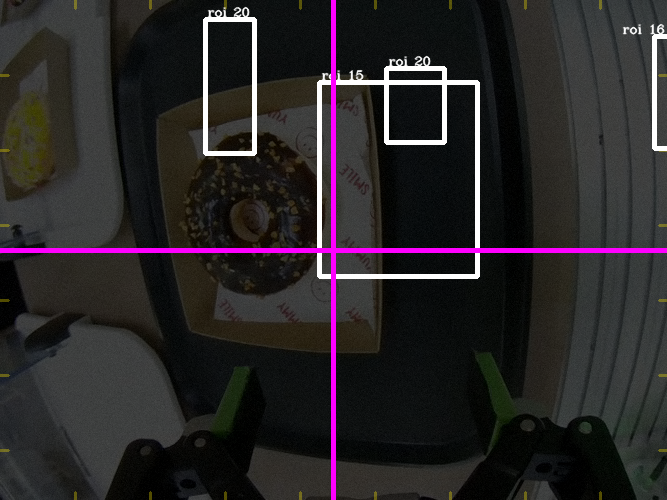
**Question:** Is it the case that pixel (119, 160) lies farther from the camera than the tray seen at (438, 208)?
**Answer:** yep

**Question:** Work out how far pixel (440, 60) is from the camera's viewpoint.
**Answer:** The depth is 18.7 cm.

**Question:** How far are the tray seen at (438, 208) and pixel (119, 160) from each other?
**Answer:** Close to 23.0 cm.

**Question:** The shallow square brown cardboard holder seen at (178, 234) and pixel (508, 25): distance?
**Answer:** I'd say 23.2 cm.

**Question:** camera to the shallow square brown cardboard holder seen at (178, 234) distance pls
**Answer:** It's about 23.0 cm away.

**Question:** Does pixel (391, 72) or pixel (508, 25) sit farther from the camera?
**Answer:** Pixel (391, 72) is the more distant one.

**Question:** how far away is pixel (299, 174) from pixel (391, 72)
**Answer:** Estimated: 8.0 cm.

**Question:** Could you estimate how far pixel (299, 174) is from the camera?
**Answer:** 19.5 cm.

